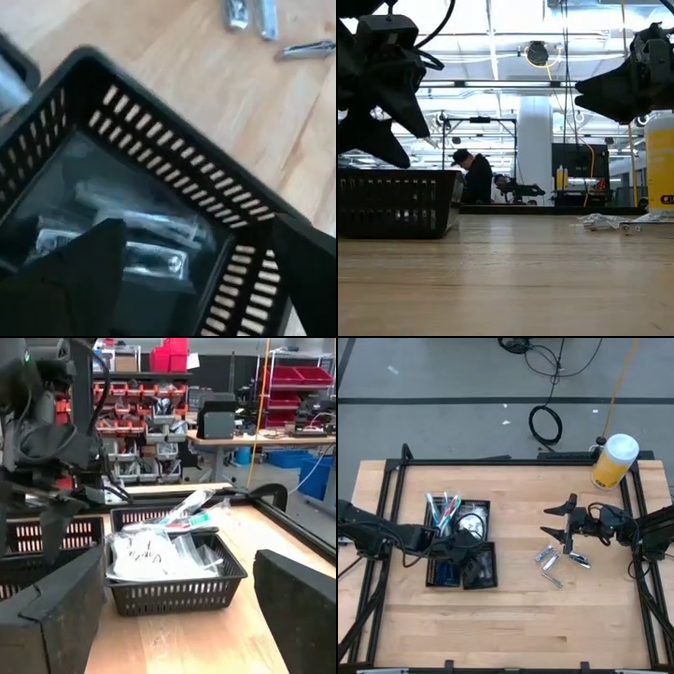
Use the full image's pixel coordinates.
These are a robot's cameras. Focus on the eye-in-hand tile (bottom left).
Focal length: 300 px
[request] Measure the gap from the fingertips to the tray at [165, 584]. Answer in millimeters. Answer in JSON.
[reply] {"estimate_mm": 222}
